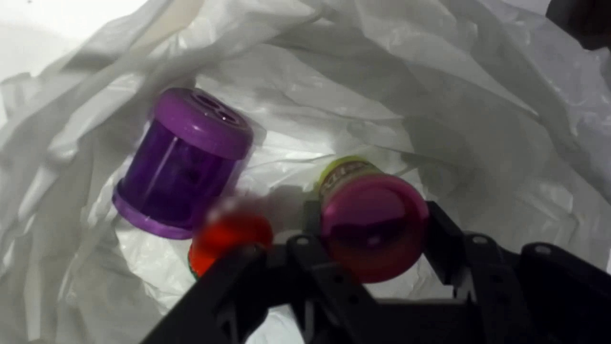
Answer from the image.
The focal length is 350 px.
Side to side, the width of the magenta-lidded tub at column 194, row 147 is about 41 millimeters.
Seen from the camera, the magenta-lidded tub at column 194, row 147 lies at a depth of 149 millimeters.
The estimated length of the magenta-lidded tub at column 194, row 147 is 69 millimeters.
